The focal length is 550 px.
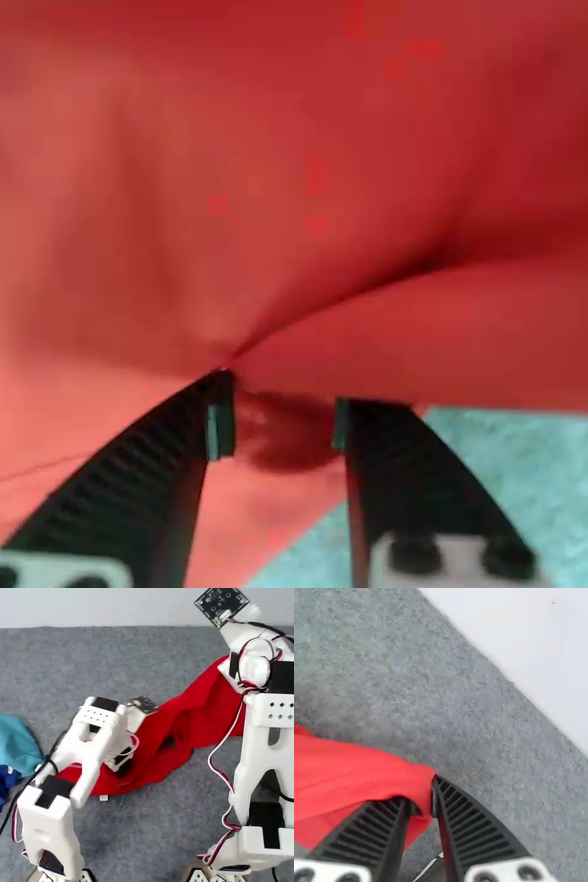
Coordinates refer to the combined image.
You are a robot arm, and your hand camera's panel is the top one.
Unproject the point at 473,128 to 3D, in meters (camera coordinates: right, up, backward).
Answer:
(0.037, 0.034, -0.116)

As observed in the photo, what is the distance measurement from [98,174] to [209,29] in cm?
3.5

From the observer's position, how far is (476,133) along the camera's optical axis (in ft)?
0.385

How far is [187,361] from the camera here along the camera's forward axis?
0.447 feet

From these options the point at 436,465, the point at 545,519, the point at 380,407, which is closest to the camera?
the point at 436,465

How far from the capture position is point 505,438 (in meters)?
0.161

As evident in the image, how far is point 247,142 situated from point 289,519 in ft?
0.364

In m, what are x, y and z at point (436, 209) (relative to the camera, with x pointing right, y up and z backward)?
(0.032, 0.019, -0.125)

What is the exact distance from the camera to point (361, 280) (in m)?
0.132

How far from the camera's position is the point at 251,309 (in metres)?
0.131

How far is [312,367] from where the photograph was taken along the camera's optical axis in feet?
0.431

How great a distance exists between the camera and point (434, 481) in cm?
9.5

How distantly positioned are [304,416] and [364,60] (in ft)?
0.276

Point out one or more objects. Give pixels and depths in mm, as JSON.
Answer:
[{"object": "red shirt", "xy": [242, 184], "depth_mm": 115}]

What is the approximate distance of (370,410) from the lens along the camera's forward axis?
0.394ft

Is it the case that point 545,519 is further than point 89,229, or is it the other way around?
point 545,519

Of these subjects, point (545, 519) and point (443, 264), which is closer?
point (443, 264)

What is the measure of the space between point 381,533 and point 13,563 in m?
0.051
